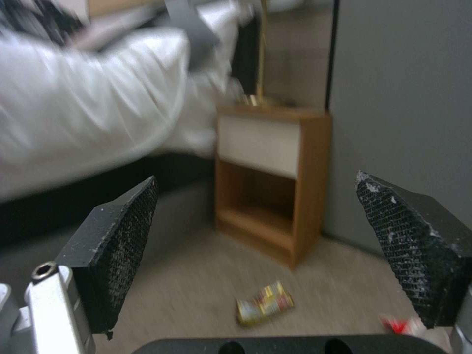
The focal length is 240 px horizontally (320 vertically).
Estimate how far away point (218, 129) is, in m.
0.928
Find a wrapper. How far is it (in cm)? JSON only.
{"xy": [265, 303], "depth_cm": 65.7}
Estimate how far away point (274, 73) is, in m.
1.088
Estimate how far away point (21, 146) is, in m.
0.500
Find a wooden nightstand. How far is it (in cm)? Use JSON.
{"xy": [271, 182], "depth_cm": 104.2}
